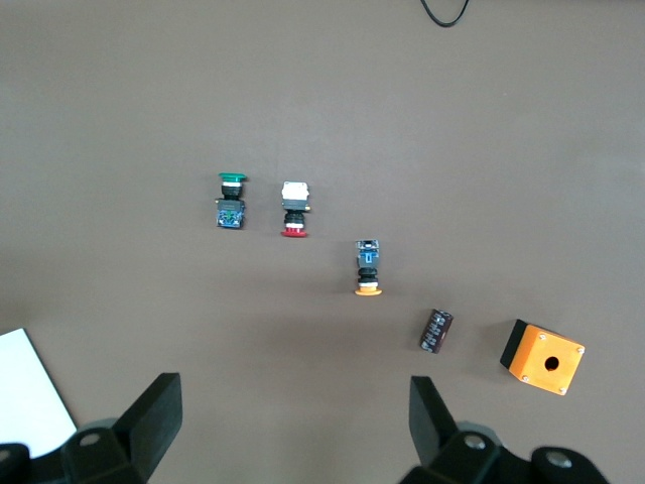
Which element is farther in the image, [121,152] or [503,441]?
[503,441]

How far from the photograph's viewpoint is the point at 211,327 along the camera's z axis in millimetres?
606

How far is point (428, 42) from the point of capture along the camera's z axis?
0.563 m

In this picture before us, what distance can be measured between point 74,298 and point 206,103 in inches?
14.32

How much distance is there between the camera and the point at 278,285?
60.0 cm

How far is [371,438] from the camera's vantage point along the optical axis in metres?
0.626

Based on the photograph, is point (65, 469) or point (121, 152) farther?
point (121, 152)

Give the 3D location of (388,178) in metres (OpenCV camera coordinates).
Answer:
(0.095, -0.096, 0.583)

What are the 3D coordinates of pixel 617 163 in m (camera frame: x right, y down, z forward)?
(0.440, -0.120, 0.582)

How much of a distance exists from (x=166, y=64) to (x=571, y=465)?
637mm

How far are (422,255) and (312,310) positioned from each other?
0.188 m

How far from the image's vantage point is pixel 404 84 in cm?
56.9

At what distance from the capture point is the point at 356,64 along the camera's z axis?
56.6cm

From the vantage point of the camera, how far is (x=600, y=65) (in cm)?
56.7

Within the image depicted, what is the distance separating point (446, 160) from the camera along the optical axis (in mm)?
581

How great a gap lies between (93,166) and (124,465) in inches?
23.30

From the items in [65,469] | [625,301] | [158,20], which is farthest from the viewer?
[625,301]

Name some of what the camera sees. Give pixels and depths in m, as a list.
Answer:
- green button (231, 199): 0.570 m
